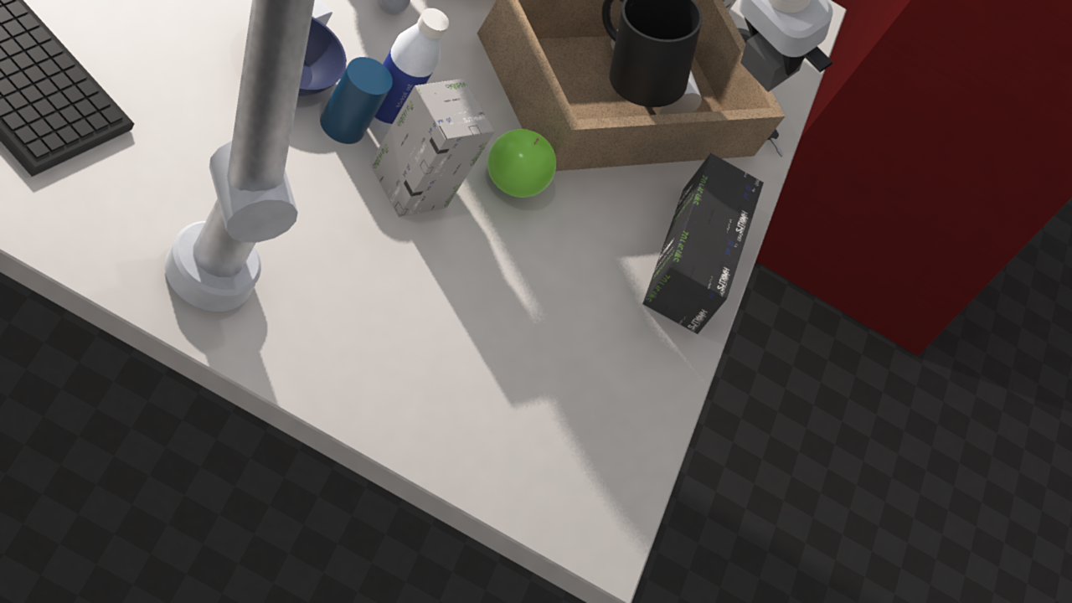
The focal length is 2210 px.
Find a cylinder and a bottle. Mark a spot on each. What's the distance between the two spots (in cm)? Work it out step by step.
Cylinder: at (356, 100), depth ≈ 228.9 cm
Bottle: at (411, 64), depth ≈ 229.3 cm
Offset across the image ≈ 6.8 cm
Depth offset = 229.3 - 228.9 = 0.4 cm
Distance = √(offset across the image² + depth offset²) = √(6.8² + 0.4²) = 6.8 cm
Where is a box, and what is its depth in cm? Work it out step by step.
Position in the image: (703, 244)
Opposite edges: (668, 230), (740, 256)
Size in the image = √((740 - 668)² + (256 - 230)²) = 77 px
True size ≈ 8.8 cm
Depth = focal length · true size / size in the image = 2210 · 8.8 / 77 = 252.6 cm
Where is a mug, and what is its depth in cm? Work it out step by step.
Position in the image: (652, 48)
Opposite edges: (613, 53), (693, 53)
Size in the image = 693 - 613 = 80 px
True size ≈ 9.0 cm
Depth = focal length · true size / size in the image = 2210 · 9.0 / 80 = 248.6 cm
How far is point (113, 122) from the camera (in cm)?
220.5
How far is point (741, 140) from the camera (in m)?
2.56
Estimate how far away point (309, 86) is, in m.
2.36
